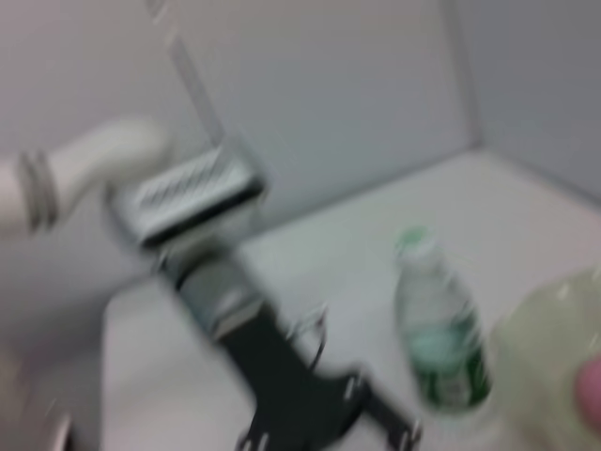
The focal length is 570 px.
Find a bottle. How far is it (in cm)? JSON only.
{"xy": [439, 339], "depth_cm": 40.6}
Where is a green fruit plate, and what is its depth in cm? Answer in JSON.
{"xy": [552, 366], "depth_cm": 46.9}
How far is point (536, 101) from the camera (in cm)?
67.6
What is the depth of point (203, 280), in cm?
41.1
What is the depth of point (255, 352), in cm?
38.6
